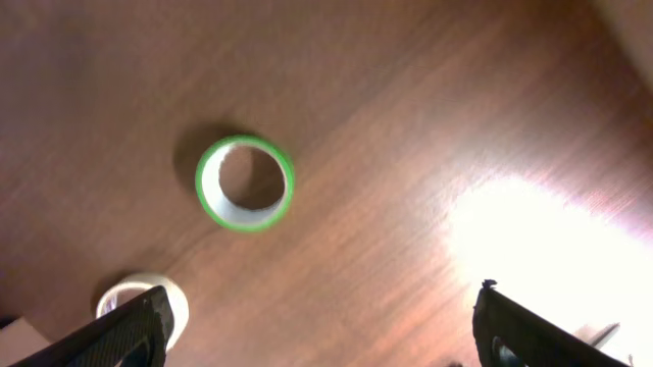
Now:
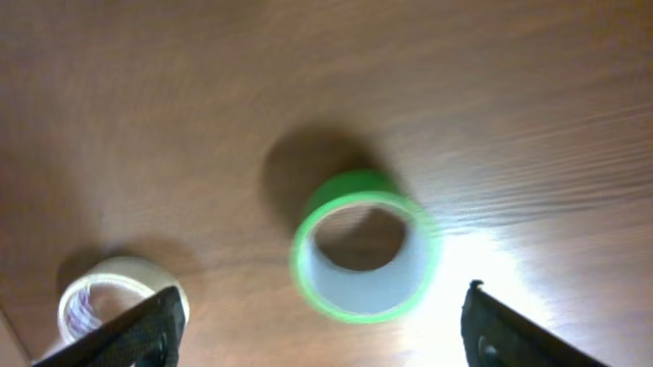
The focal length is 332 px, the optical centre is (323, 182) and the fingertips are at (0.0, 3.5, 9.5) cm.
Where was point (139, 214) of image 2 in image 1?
[120, 242]
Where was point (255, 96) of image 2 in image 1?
[146, 131]
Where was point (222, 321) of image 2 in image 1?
[208, 289]
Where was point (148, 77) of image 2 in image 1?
[83, 154]
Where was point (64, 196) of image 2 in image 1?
[72, 255]
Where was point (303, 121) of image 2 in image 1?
[182, 130]
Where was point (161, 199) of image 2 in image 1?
[127, 225]
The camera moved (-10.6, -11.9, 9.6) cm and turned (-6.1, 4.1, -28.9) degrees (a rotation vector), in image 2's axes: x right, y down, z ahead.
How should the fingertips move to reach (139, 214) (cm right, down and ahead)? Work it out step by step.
In image 1: (120, 242)
Lens distortion: small
Corrected for the turn = (120, 242) rotated by (6.1, -4.1, 28.9) degrees = (91, 93)
Disparity in y = 93 − 214 = -121 px
Pixels from centre = 93 − 182 = -89 px
Depth = (focal length × move down − pixels from centre × move ahead) / disparity = (332 × (-11.9) − (-89) × 9.6) / (-121) = (-3950.8 − (-854.4)) / (-121) = -3096.4 / (-121) = 25.6 cm
Right of the camera = (x − centre x) × depth / focal length = (139 − 323) × 25.6 / 332 = -14.2 cm
Down from the camera = (y − centre y) × depth / focal length = (214 − 182) × 25.6 / 332 = 2.5 cm
Offset = (right, down, depth) − fingertips = (-14.2, 2.5, 25.6) − (0.0, 3.5, 9.5) = (-14.2, -1.0, 16.1) cm
If I closed now, would that point be between the fingertips? no
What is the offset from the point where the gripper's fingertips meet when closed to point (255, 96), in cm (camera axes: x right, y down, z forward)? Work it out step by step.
In image 1: (146, 131)
Lens distortion: small
Corrected for the turn = (146, 131) rotated by (6.1, -4.1, 28.9) degrees = (168, 0)
Disparity in y = 0 − 96 = -96 px
Pixels from centre = 0 − 182 = -182 px
Depth = (focal length × move down − pixels from centre × move ahead) / disparity = (332 × (-11.9) − (-182) × 9.6) / (-96) = (-3950.8 − (-1747.2)) / (-96) = -2203.6 / (-96) = 23.0 cm
Right of the camera = (x − centre x) × depth / focal length = (255 − 323) × 23.0 / 332 = -4.7 cm
Down from the camera = (y − centre y) × depth / focal length = (96 − 182) × 23.0 / 332 = -6.0 cm
Offset = (right, down, depth) − fingertips = (-4.7, -6.0, 23.0) − (0.0, 3.5, 9.5) = (-4.7, -9.5, 13.5) cm
If I closed now, would that point be between the fingertips? no
